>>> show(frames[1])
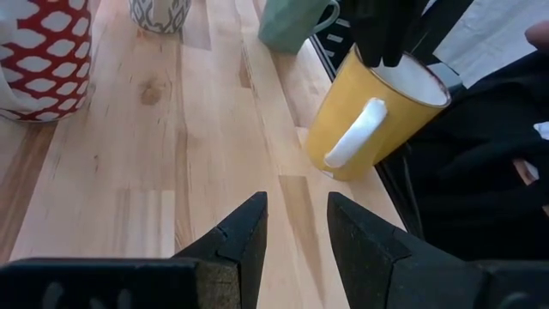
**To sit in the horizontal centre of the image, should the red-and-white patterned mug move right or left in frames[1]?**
right

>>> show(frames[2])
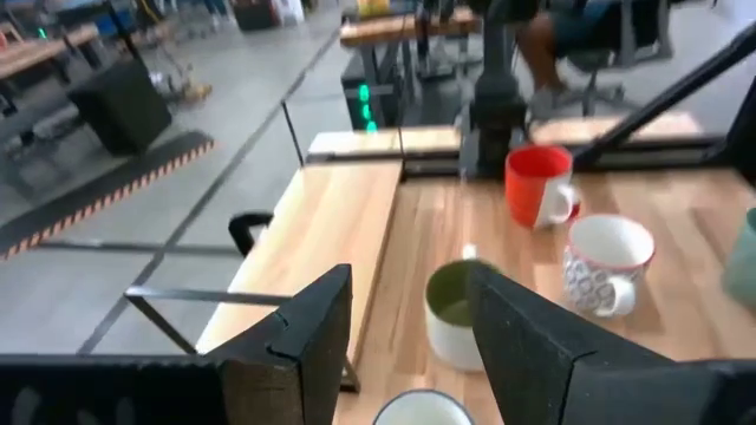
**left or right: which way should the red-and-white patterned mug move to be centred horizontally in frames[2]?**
left

